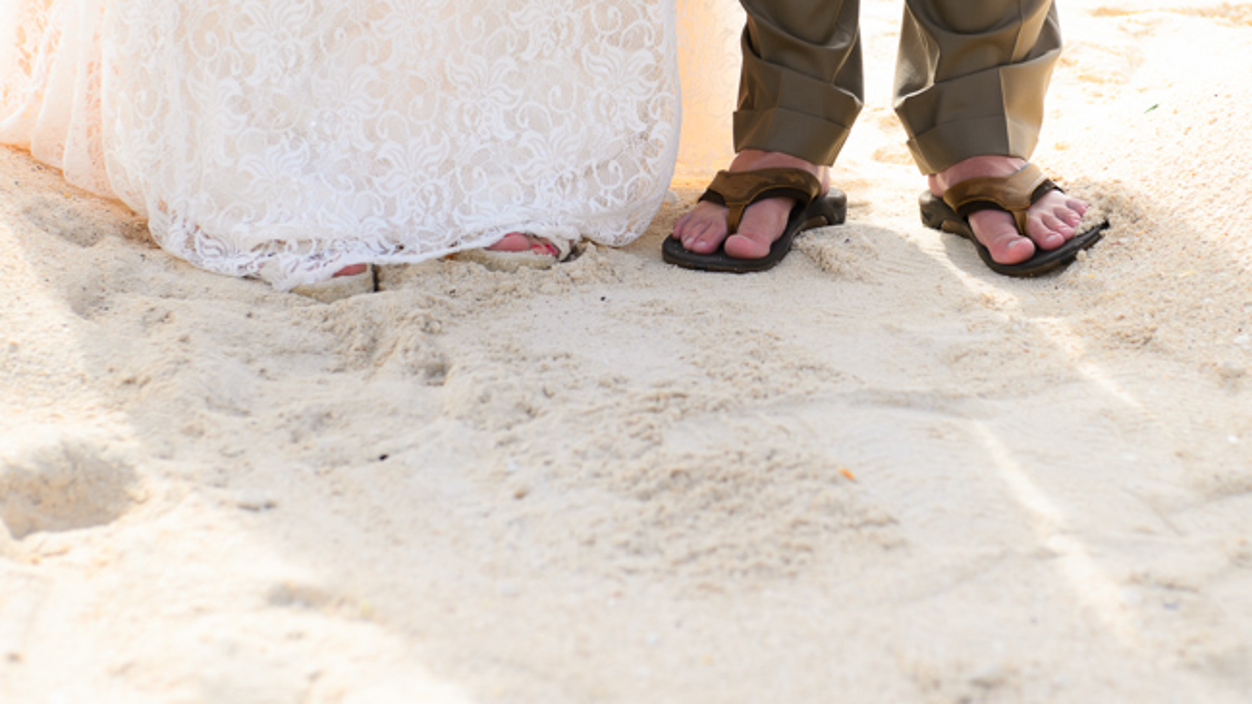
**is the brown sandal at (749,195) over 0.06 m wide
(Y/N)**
Y

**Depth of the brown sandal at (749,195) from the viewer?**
Estimated at 2.22 m.

